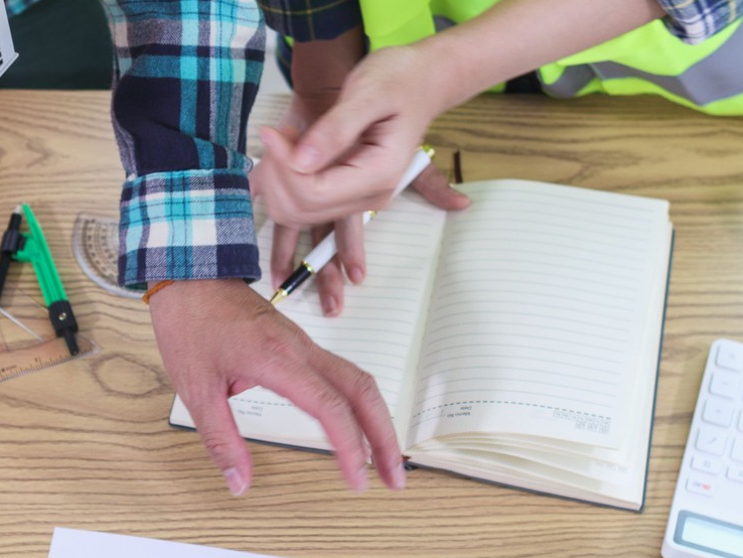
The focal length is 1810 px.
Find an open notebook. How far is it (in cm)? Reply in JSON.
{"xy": [504, 337], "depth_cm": 96.8}
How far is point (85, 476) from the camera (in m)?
0.975
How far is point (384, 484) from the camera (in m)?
0.958
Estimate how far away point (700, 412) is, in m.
0.965
